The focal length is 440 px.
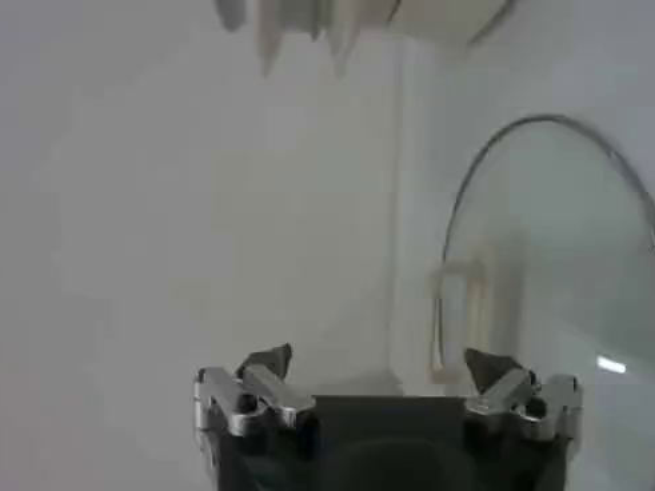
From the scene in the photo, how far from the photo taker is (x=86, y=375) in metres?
0.670

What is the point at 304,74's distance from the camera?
64.7cm

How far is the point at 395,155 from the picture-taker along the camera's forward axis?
669 mm

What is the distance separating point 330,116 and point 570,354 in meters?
0.498

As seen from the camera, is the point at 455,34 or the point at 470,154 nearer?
the point at 455,34

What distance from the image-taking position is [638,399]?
20.4 centimetres

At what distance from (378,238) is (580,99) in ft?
1.484

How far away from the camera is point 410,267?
60.1 cm

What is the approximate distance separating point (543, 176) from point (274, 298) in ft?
1.564

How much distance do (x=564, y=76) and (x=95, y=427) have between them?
749 millimetres

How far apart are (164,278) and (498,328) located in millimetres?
493

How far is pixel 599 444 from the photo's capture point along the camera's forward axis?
0.230 meters

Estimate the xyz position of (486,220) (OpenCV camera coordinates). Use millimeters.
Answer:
(135, -21, 365)

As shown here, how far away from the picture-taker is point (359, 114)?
661 millimetres

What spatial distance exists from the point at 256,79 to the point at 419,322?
412mm

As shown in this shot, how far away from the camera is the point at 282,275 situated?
68.0 cm

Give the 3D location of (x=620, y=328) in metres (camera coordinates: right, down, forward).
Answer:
(0.151, 0.043, 0.215)

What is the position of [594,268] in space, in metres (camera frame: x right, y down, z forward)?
(0.149, 0.013, 0.234)

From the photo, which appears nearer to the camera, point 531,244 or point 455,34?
point 531,244

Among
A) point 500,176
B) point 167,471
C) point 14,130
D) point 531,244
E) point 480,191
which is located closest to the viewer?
point 531,244

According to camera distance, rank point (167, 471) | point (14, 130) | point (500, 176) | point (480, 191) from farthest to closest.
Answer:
point (167, 471) > point (14, 130) > point (480, 191) > point (500, 176)

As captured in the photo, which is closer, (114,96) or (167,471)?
(114,96)

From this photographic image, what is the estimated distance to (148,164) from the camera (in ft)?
2.111
